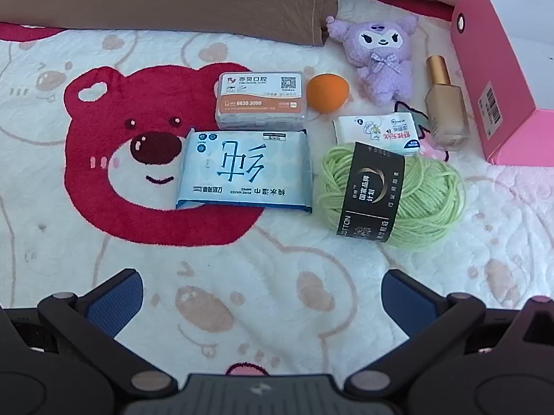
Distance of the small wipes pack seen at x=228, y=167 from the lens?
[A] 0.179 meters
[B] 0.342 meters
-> B
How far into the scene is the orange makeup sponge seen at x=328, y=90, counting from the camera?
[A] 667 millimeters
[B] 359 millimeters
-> B
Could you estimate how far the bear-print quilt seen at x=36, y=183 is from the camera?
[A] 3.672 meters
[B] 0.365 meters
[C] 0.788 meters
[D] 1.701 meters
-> B
